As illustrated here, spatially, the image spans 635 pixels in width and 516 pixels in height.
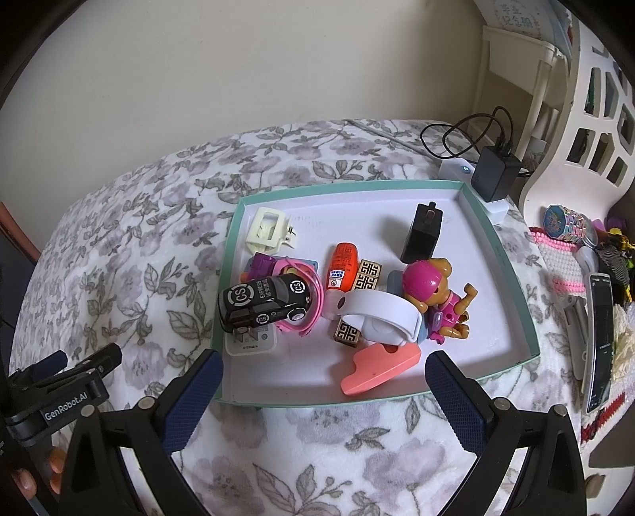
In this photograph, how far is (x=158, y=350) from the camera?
222 mm

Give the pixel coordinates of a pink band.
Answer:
(315, 301)

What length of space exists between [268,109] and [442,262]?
486 mm

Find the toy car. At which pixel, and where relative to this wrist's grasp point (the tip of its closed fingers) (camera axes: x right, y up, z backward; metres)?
(266, 303), offset (-0.040, 0.020, -0.038)

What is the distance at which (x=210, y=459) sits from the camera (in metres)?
0.162

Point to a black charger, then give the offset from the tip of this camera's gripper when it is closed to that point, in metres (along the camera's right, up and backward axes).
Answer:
[422, 234], offset (0.089, 0.077, -0.075)

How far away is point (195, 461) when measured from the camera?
16.0 cm

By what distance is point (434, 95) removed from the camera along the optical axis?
39.8 cm

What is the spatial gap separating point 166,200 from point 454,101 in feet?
2.148

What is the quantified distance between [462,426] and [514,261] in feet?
0.869

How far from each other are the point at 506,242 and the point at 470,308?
124mm

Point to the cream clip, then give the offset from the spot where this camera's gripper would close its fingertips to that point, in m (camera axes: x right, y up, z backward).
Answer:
(269, 230), offset (-0.057, 0.089, -0.123)

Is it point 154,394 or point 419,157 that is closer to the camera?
point 154,394

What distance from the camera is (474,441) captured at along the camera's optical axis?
2.18 inches

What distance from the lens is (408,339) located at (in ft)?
0.557

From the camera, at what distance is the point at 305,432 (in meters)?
0.176

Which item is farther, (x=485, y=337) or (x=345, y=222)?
(x=345, y=222)

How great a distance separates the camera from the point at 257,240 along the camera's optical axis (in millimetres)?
242

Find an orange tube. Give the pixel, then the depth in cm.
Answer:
(341,265), 22.6 cm

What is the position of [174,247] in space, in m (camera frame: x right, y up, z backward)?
(-0.209, 0.046, -0.298)

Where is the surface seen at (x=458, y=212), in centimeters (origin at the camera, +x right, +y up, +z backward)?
(18.0, 8.7, -27.7)

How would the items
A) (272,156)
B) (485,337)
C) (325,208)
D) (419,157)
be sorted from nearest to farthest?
(485,337)
(325,208)
(419,157)
(272,156)
